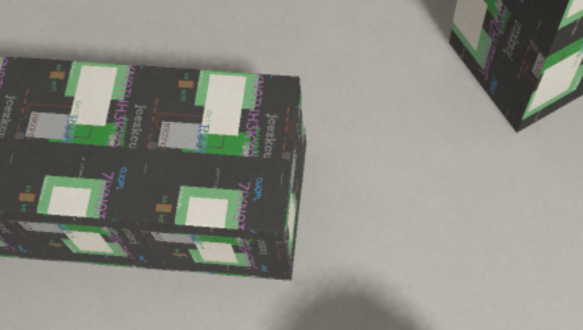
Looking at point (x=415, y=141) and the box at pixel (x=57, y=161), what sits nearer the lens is the box at pixel (x=57, y=161).
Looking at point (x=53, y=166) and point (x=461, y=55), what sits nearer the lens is point (x=53, y=166).
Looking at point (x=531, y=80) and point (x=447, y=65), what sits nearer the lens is point (x=531, y=80).
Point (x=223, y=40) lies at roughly 17.9 inches from the camera.
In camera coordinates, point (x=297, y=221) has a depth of 16.2 inches.
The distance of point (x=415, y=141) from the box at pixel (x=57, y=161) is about 6.5 inches.
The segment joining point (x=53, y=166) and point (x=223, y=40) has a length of 5.1 inches.
